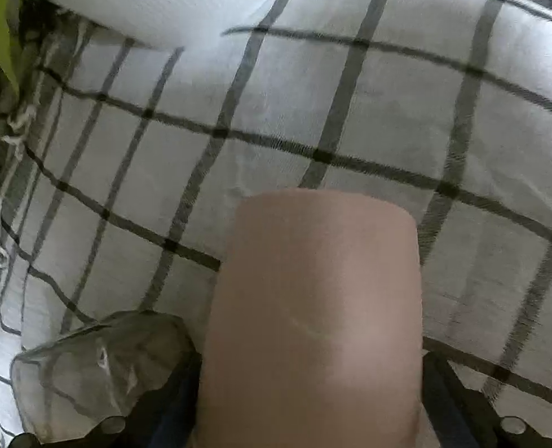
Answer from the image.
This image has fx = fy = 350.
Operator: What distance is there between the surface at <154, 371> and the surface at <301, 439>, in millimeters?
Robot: 70 millimeters.
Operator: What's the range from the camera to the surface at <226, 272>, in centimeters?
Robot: 9.7 centimeters.
